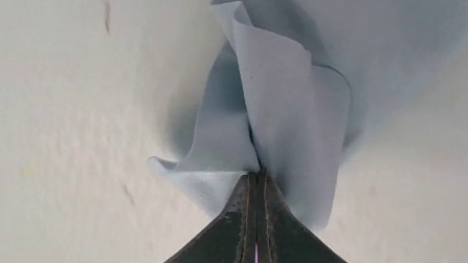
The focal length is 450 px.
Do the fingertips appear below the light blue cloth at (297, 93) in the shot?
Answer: Yes.
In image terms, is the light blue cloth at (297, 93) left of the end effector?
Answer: no
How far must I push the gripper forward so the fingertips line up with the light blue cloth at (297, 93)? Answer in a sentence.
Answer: Measured along the approach axis, the fingertips are short of the light blue cloth at (297, 93) by 2.9 centimeters.
